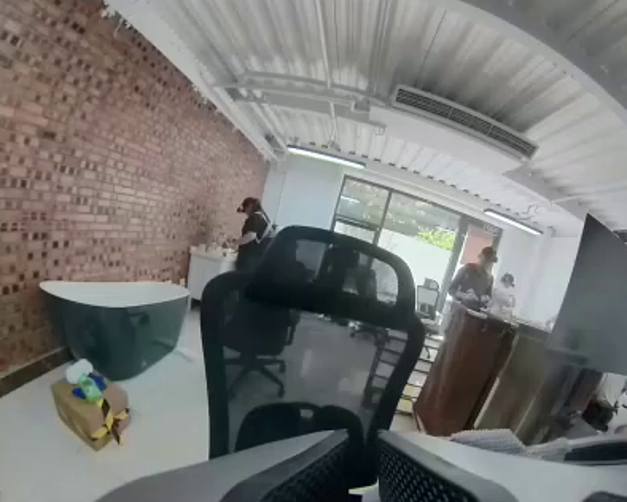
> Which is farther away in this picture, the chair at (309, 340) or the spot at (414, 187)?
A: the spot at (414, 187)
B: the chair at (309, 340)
A
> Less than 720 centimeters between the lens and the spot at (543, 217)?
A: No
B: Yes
B
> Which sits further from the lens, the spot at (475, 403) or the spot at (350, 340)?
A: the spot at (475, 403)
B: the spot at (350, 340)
A
